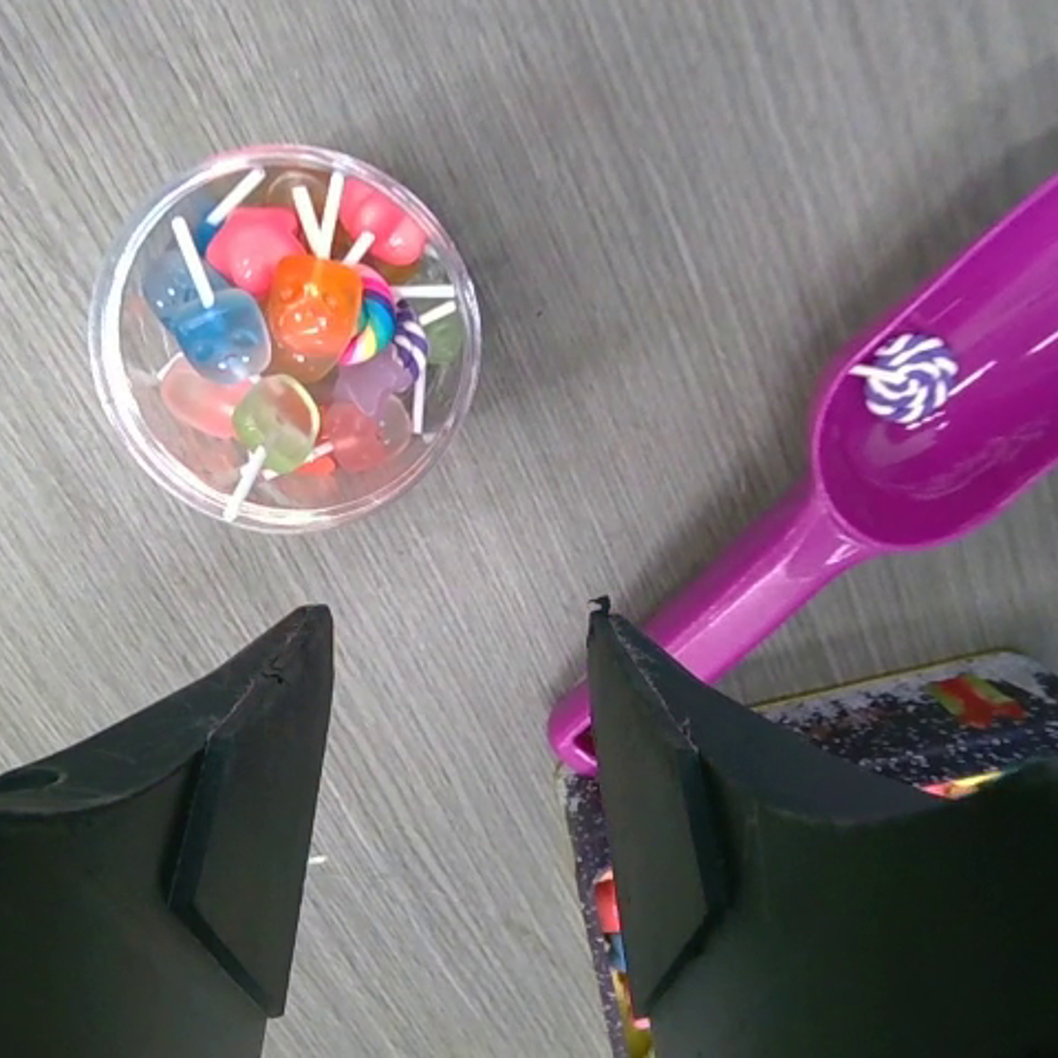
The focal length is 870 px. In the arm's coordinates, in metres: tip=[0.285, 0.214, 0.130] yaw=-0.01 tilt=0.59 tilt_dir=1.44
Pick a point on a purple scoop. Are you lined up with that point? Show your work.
Purple scoop: at (1052, 314)
Going straight down, the gripper lands at: (434, 481)
Gap right in the picture ≈ 0.157 m
Gap up in the picture ≈ 0.052 m
Picture right, in the arm's axes = (cos(yaw), sin(yaw)) = (cos(-0.01), sin(-0.01)) = (1.000, -0.010)
Picture up, in the arm's axes = (-sin(yaw), cos(yaw)) = (0.010, 1.000)
Move = gap right × picture right + gap up × picture up = 0.157 × (1.000, -0.010) + 0.052 × (0.010, 1.000) = (0.158, 0.050) m
Target = tip + move = (0.285, 0.214) + (0.158, 0.050) = (0.443, 0.264) m
Distance to move = √(0.158² + 0.050²) = 0.166 m
Lined up (within 0.02 m)? 0.166 ≥ 0.02, so no
